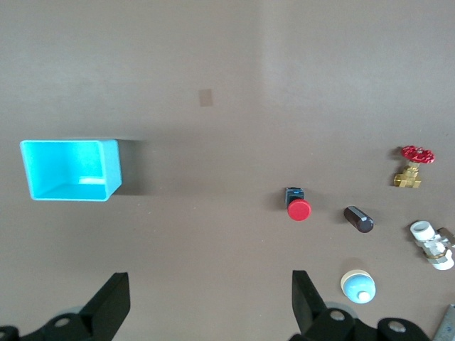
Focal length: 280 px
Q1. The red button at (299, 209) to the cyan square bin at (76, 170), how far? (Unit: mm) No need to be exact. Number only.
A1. 441

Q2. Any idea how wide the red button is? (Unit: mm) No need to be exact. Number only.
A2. 39

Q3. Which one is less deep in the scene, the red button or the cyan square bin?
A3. red button

